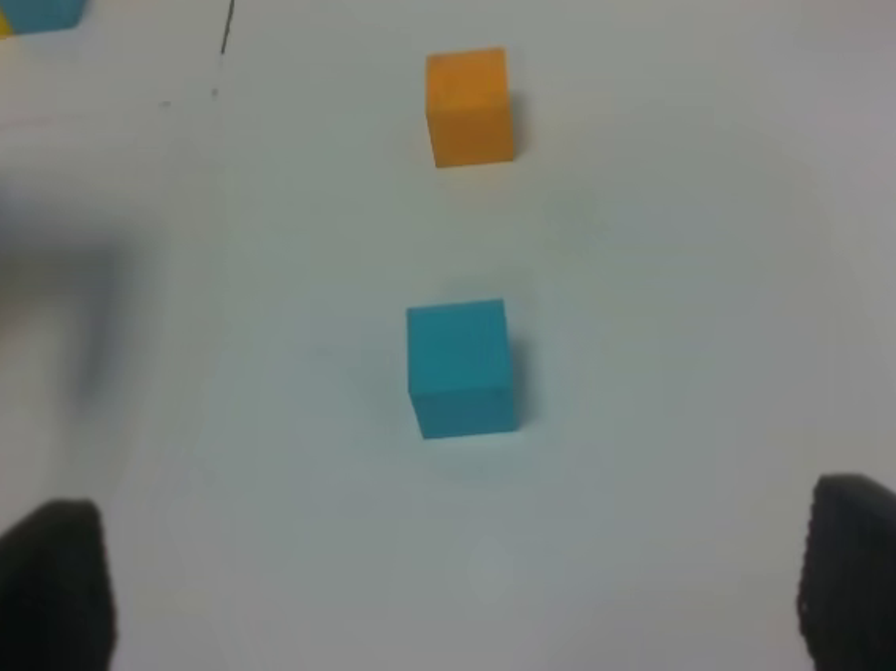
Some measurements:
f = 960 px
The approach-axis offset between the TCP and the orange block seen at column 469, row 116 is 35.8cm.
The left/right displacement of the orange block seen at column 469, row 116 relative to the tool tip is 3.4cm right.
